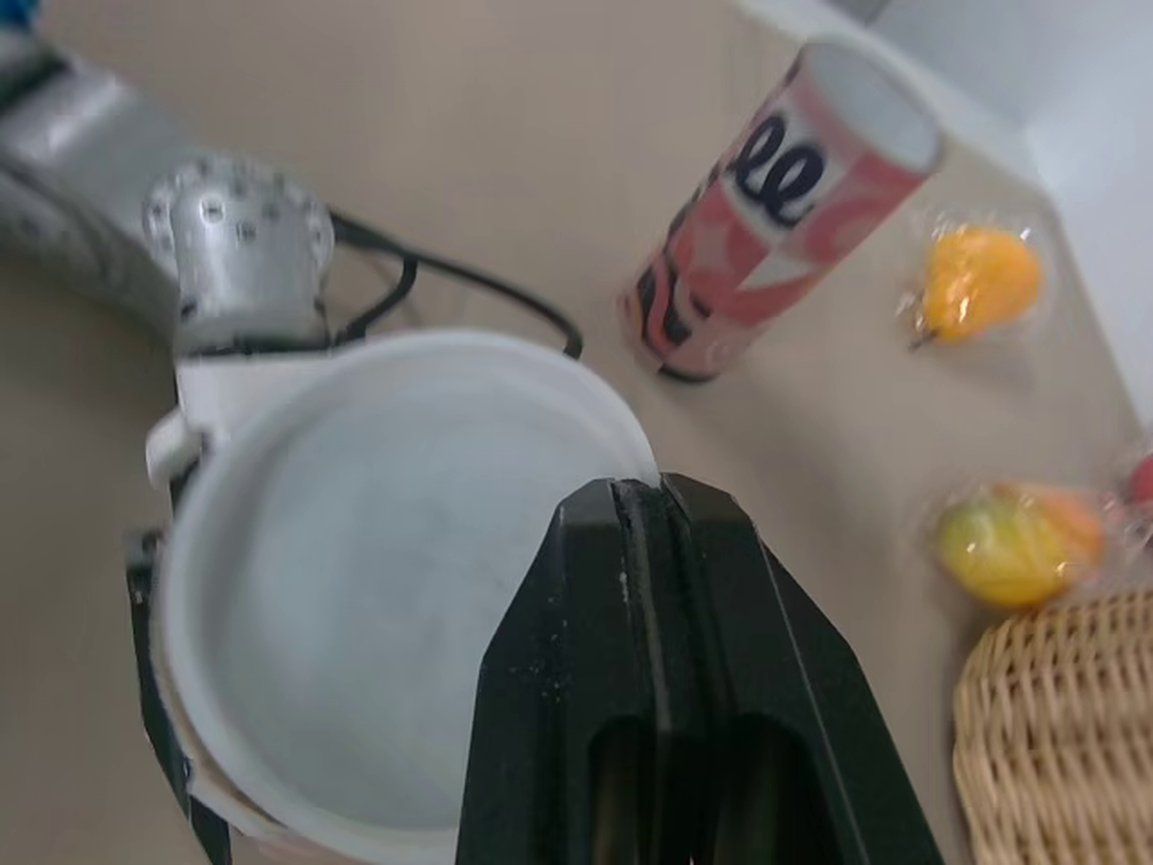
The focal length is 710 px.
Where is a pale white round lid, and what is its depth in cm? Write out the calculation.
Position in the image: (354, 545)
Edge pixels: (253, 799), (503, 337)
Size in the image = √((503 - 253)² + (799 - 337)²) = 525 px
Physical size ≈ 6.8 cm
Distance from the camera = focal length × physical size / size in the image = 710 × 6.8 / 525 = 9.2 cm
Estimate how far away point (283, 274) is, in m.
0.22
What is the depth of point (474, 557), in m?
0.10
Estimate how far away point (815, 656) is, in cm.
6.3
